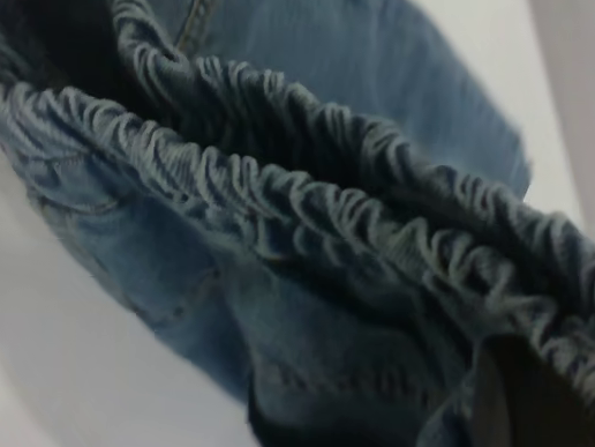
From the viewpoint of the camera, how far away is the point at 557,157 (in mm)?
625

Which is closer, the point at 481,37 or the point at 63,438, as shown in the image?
the point at 63,438

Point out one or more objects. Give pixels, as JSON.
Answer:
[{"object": "ruffled waistband", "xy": [353, 215]}]

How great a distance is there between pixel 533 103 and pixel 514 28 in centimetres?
7.3

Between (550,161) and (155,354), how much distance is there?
0.433 metres

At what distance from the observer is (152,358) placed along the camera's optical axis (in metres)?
0.301

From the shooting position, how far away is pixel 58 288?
0.263m

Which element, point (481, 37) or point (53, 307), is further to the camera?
point (481, 37)

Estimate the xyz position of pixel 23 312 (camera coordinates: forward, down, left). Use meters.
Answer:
(0.255, 0.032, 0.098)

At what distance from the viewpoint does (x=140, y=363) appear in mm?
297

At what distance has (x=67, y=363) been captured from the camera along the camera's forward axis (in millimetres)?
272

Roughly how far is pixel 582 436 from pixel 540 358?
0.022 m

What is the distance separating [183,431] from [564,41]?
0.446 metres

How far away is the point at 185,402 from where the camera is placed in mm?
321

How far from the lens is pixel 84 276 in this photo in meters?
0.269

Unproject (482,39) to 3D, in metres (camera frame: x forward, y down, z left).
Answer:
(0.475, -0.122, -0.123)

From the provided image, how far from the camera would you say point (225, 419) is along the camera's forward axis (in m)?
0.343
